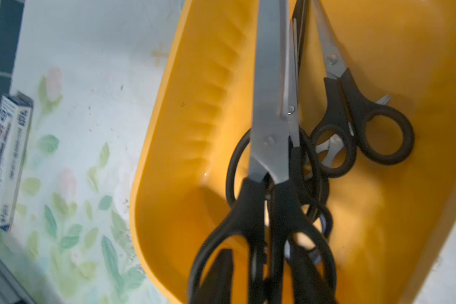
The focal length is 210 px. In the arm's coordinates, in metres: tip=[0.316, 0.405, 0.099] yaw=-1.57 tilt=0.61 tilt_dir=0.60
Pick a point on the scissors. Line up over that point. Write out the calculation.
Scissors: at (348, 102)
Where the gripper would land: (256, 254)
Error right in the image: about 0.041 m
Error up in the image: about 0.074 m
Image right, in the arm's axes = (cos(yaw), sin(yaw)) = (cos(-1.57), sin(-1.57)) = (0.001, -1.000)
Image up, in the arm's axes = (-sin(yaw), cos(yaw)) = (1.000, 0.001)
Move = error right * image right + error up * image up = 0.041 * (0.001, -1.000) + 0.074 * (1.000, 0.001) = (0.074, -0.041) m
New position = tip + move = (0.316, 0.405) + (0.074, -0.041) = (0.390, 0.364) m
Distance to move = sqrt(0.074^2 + (-0.041)^2) = 0.085 m
Lined up before the move (within 0.02 m)? 0.085 >= 0.02, so no
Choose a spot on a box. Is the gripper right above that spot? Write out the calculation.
Box: at (15, 107)
Where the gripper would land: (256, 254)
Error right in the image: about -0.383 m
Error up in the image: about 0.087 m
Image right, in the arm's axes = (cos(yaw), sin(yaw)) = (cos(-1.57), sin(-1.57)) = (0.001, -1.000)
Image up, in the arm's axes = (-sin(yaw), cos(yaw)) = (1.000, 0.001)
Move = error right * image right + error up * image up = -0.383 * (0.001, -1.000) + 0.087 * (1.000, 0.001) = (0.087, 0.383) m
New position = tip + move = (0.316, 0.405) + (0.087, 0.383) = (0.403, 0.788) m
Distance to move = sqrt(0.087^2 + 0.383^2) = 0.393 m
Lined up (within 0.02 m)? 0.393 >= 0.02, so no
